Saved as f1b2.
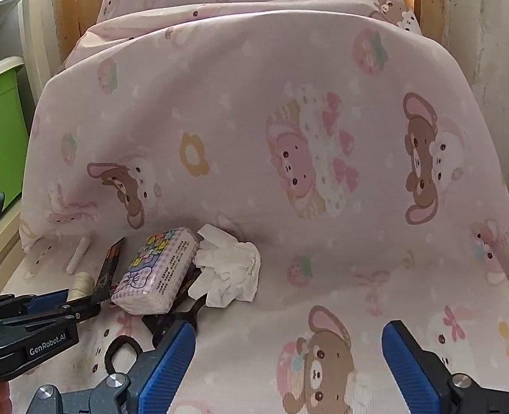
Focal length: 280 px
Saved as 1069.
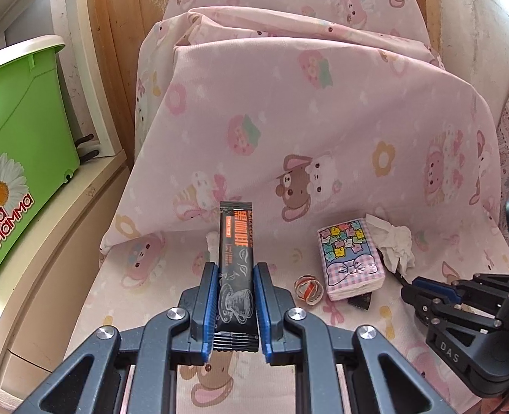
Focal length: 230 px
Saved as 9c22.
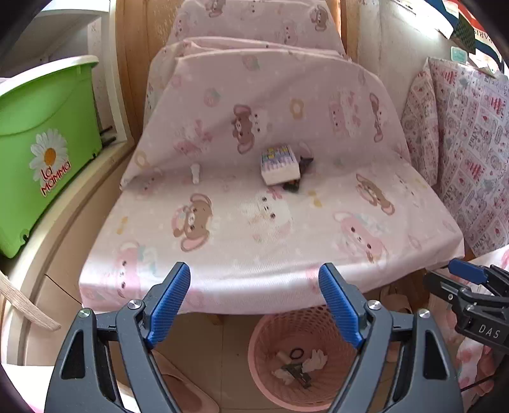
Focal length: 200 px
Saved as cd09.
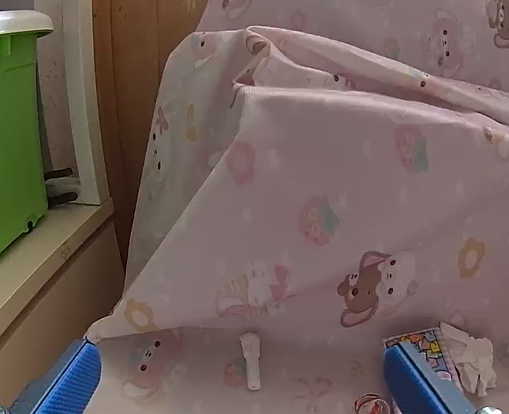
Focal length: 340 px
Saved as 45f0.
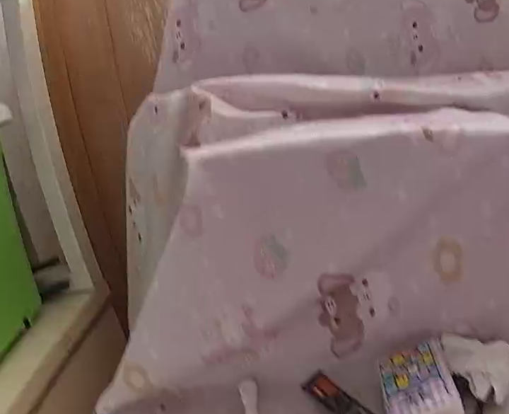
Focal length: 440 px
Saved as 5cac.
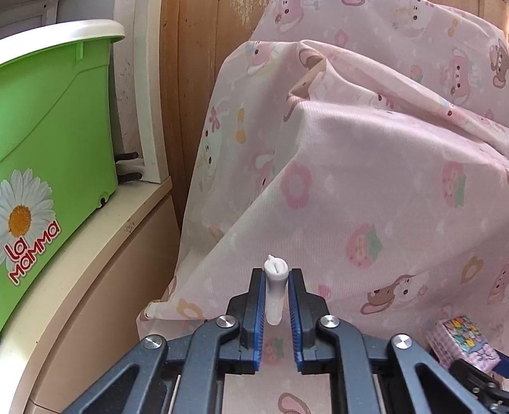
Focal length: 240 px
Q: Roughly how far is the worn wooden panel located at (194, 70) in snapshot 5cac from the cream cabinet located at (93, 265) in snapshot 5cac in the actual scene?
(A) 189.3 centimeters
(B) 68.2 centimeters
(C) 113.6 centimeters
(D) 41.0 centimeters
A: (D) 41.0 centimeters
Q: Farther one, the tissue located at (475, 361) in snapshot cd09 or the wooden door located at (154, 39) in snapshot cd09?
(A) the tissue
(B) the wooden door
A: (B) the wooden door
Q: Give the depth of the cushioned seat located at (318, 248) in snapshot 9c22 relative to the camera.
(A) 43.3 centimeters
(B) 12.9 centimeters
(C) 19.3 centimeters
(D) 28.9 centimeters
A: (C) 19.3 centimeters
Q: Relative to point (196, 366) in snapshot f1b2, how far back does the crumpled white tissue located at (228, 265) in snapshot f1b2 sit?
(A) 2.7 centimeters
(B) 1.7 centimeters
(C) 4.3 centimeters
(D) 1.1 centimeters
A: (C) 4.3 centimeters
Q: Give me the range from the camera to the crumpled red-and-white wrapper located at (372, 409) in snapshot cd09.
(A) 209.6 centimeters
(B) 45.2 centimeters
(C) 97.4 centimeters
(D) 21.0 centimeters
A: (D) 21.0 centimeters
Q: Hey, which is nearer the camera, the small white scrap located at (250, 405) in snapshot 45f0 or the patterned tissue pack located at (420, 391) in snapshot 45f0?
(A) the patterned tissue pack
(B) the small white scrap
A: (A) the patterned tissue pack
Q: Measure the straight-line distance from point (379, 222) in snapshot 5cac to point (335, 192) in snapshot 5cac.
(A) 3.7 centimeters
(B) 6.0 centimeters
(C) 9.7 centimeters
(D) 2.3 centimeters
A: (A) 3.7 centimeters
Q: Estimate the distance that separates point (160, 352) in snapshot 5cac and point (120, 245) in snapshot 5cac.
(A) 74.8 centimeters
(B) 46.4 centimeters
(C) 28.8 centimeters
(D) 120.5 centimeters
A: (C) 28.8 centimeters
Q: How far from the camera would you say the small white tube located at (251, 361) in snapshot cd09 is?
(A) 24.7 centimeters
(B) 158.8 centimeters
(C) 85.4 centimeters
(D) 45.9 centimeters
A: (A) 24.7 centimeters
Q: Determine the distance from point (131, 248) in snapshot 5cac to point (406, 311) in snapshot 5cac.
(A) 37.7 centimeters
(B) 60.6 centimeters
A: (A) 37.7 centimeters
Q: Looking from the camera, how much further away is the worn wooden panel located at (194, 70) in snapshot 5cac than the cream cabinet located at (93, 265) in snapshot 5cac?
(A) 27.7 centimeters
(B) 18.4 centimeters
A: (B) 18.4 centimeters
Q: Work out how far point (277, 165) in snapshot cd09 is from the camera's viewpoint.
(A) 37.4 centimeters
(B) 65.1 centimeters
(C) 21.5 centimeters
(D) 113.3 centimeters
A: (C) 21.5 centimeters
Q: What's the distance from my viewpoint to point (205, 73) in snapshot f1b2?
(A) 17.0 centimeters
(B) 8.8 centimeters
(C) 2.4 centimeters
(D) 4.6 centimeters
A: (A) 17.0 centimeters
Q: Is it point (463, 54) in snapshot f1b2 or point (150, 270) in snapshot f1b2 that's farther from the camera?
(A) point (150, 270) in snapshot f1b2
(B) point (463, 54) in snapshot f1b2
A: (B) point (463, 54) in snapshot f1b2
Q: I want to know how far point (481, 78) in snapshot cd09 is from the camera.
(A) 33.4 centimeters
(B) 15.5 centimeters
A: (A) 33.4 centimeters
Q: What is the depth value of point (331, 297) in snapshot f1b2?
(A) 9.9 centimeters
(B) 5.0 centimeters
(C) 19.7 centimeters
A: (C) 19.7 centimeters
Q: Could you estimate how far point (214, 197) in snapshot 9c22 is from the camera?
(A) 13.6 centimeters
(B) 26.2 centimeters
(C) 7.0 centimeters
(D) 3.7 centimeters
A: (B) 26.2 centimeters
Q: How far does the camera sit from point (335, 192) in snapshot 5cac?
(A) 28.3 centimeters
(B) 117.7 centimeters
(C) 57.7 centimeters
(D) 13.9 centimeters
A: (D) 13.9 centimeters
